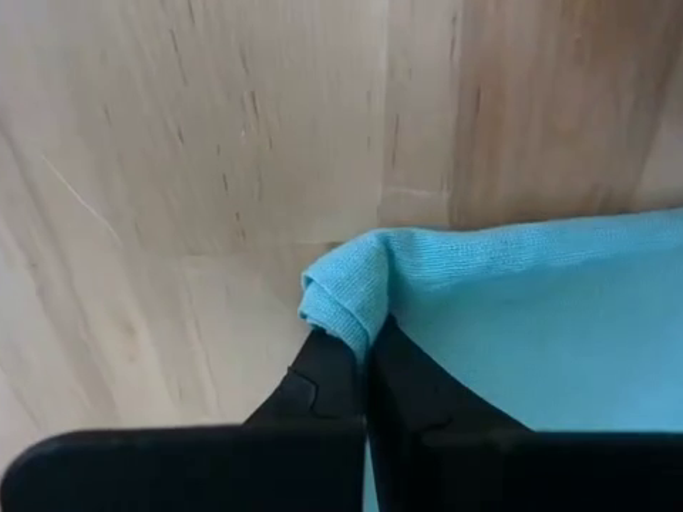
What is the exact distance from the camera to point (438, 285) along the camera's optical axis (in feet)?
0.310

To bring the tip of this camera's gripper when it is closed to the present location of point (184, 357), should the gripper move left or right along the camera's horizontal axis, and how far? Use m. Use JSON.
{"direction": "left", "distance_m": 0.040}

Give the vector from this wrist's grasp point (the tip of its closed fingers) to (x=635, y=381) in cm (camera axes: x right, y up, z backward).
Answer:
(7.0, -1.3, -1.0)

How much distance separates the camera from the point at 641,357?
115 millimetres

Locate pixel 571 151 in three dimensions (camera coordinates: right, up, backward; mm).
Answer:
(41, 19, -84)

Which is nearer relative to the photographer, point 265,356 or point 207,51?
point 207,51

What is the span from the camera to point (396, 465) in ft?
0.240

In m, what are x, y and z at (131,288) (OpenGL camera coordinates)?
(-0.041, -0.006, -0.087)

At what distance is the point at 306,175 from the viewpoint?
0.080 metres

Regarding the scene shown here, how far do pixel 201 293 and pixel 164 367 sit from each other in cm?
2.2

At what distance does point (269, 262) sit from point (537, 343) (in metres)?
0.066

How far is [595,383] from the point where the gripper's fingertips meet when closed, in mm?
61

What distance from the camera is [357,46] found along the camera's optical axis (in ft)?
0.226

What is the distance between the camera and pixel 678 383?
0.122 m

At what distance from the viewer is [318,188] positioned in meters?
0.081

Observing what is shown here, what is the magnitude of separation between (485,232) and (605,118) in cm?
2.8

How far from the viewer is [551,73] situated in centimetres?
7.6

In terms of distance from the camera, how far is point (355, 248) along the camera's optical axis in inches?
3.45

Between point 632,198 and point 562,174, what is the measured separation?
1.7cm

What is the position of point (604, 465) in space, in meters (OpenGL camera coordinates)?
(0.020, -0.016, -0.035)

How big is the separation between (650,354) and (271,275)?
0.314 feet

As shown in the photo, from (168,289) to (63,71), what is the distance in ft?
0.136
